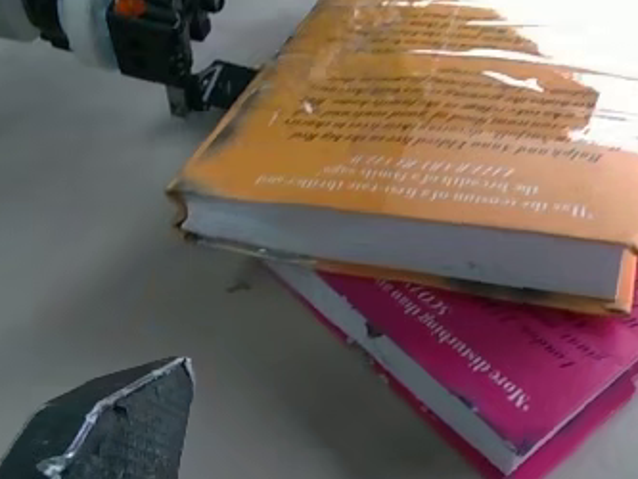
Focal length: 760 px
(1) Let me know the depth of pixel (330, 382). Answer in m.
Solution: 0.229 metres
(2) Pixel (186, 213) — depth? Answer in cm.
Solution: 24.2 centimetres
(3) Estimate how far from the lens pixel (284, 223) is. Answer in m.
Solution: 0.226 metres
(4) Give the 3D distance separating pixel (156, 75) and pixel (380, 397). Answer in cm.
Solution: 16.2 centimetres
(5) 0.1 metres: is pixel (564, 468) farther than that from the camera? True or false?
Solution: true
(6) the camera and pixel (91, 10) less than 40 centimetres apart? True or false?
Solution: true
